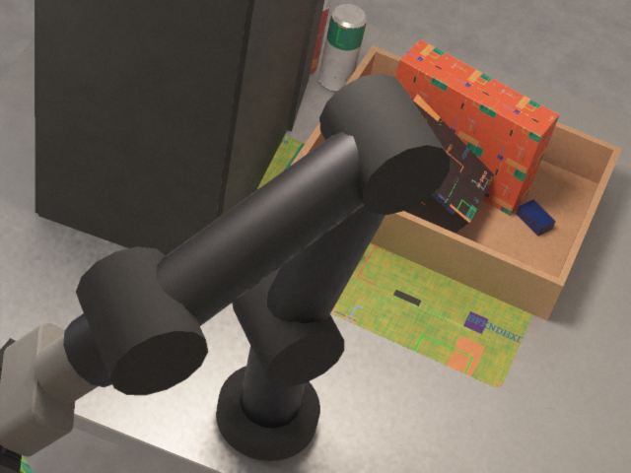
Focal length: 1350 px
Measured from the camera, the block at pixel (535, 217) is 1.92 m away.
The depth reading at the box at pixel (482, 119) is 1.86 m.
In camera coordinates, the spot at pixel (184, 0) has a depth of 1.46 m.
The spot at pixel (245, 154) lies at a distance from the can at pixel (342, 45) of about 0.35 m.
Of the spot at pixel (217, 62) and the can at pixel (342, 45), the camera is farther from the can at pixel (342, 45).
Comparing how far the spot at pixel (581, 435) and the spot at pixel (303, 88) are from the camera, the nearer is the spot at pixel (581, 435).
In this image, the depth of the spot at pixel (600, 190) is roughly 1.90 m.
